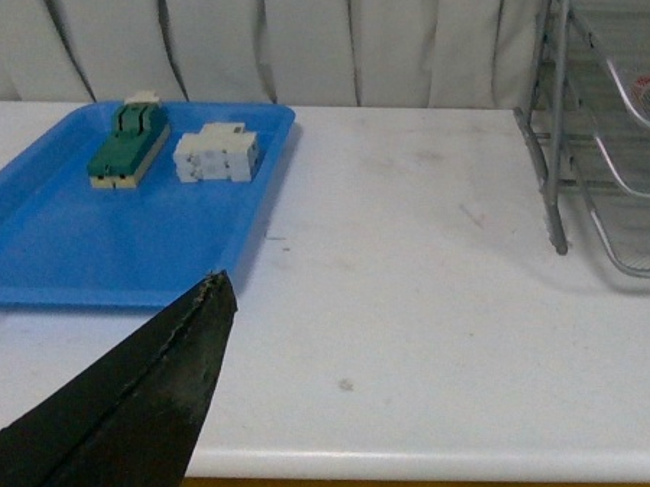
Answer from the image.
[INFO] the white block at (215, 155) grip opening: 83mm
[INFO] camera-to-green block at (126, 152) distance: 585mm
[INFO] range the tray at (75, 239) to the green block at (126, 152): 103mm
